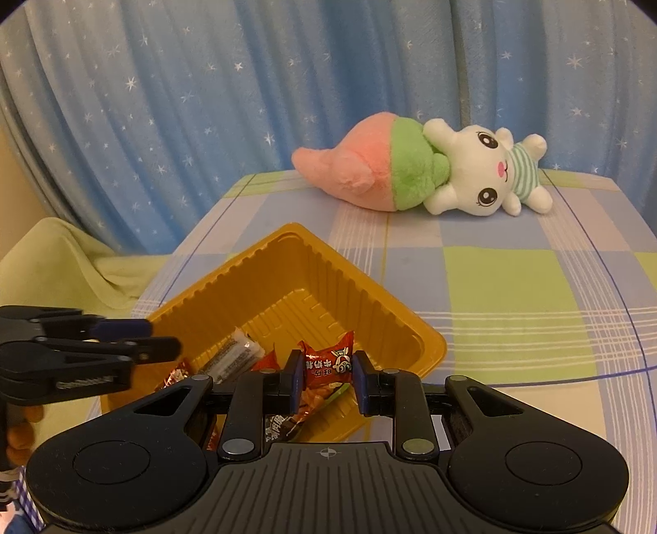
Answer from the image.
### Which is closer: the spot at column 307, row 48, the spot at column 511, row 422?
the spot at column 511, row 422

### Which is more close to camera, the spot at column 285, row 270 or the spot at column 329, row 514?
the spot at column 329, row 514

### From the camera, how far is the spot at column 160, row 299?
395 mm

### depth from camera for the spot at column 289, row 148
615 mm

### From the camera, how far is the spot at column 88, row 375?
117 mm

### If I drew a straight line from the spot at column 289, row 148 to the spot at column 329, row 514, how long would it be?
669 mm

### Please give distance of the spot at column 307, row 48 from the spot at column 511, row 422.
618 mm

